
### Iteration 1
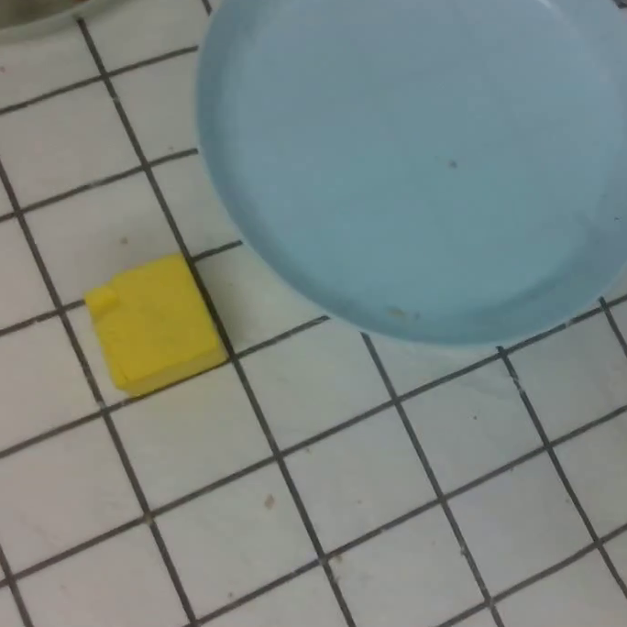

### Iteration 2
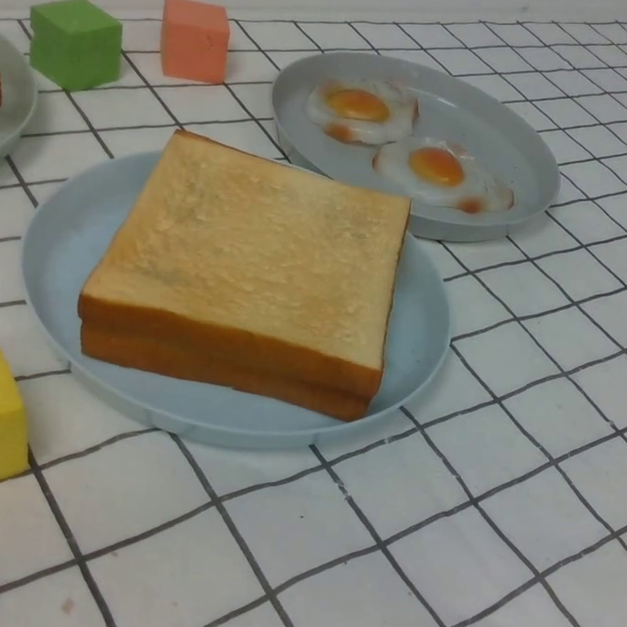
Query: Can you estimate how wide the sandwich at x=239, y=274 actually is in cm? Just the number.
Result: 12.0
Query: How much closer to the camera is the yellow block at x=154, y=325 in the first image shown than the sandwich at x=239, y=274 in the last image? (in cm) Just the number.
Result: 7.4
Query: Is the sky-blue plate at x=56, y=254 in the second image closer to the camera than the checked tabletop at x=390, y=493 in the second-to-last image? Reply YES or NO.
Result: NO.
